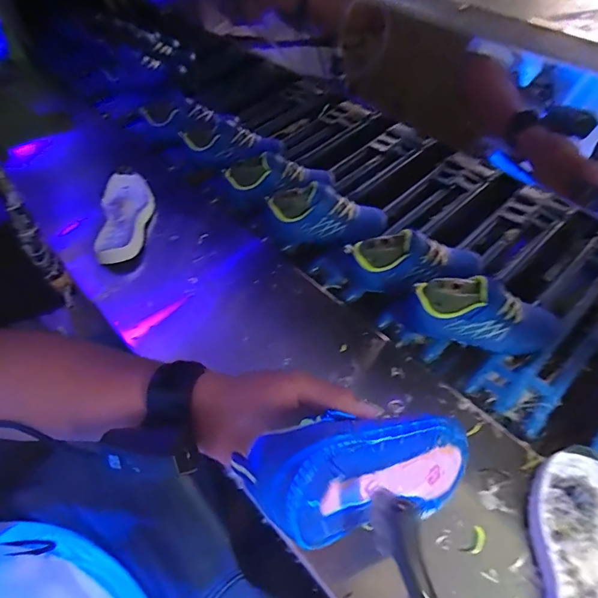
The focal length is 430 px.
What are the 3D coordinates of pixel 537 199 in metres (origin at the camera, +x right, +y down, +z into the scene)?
(0.393, -0.165, 0.712)

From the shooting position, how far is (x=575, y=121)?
54.9 centimetres

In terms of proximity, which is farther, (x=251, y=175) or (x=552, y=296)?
(x=251, y=175)

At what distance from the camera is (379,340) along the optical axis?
1.811 ft

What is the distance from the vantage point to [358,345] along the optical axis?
54.2 cm

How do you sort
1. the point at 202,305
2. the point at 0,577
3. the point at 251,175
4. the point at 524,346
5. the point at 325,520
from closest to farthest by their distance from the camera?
the point at 325,520 → the point at 0,577 → the point at 524,346 → the point at 202,305 → the point at 251,175

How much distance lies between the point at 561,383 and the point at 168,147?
0.78 m

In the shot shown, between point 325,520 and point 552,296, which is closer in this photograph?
point 325,520

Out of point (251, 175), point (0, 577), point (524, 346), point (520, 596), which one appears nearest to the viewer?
point (0, 577)

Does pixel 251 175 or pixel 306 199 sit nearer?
pixel 306 199

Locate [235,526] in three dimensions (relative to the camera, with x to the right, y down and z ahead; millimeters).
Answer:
(-116, 417, 792)

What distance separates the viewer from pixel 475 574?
38.5cm

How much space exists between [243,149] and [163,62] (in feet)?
1.41

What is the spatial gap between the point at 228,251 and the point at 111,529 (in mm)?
388

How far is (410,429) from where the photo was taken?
11.05 inches

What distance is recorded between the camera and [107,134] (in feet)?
2.98

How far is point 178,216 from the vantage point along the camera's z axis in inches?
27.94

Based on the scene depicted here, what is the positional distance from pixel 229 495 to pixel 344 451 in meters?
0.64

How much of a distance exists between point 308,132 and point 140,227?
405mm

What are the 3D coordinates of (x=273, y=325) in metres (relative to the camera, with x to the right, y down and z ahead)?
(-0.033, 0.035, 0.560)

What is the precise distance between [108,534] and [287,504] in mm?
392

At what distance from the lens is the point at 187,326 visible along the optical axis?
586 mm

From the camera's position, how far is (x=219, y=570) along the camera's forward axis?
513 mm
